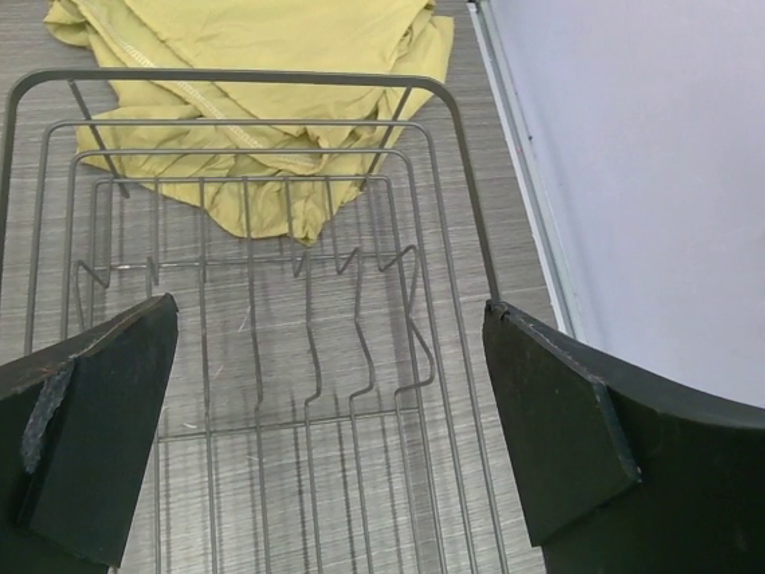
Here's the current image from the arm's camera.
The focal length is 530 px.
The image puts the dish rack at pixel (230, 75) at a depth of 296 mm.
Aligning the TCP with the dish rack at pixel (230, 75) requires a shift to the left.
